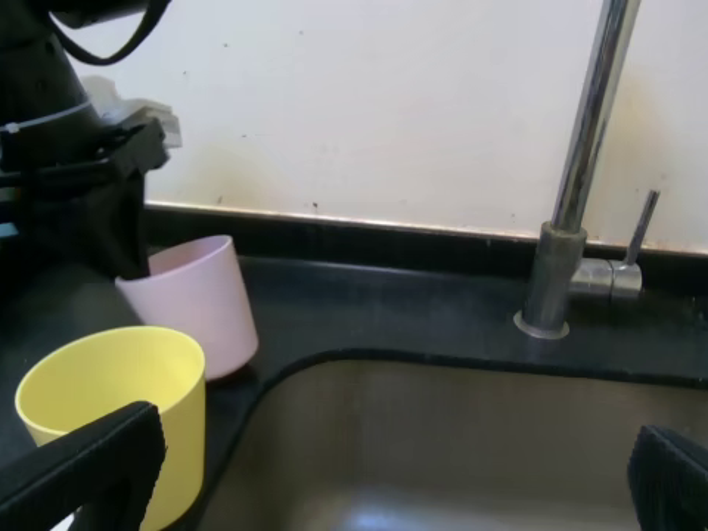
Would a small rightward step of the gripper, as seen by the wrist camera, shrink its side-to-side gap to the faucet?
yes

Which half of the photo should I crop off to keep the pink cup, left or right?
right

Is the pink cup closer to the image's right edge than to its left edge?
no

If the gripper was sweeping leftward in the camera view to line up with the faucet and stopped now, which describes its error, overshot or stopped short?
overshot

Treating the image as a 2D array with row 0 at the bottom, is the faucet in a lower-numbered row than the pink cup?
no

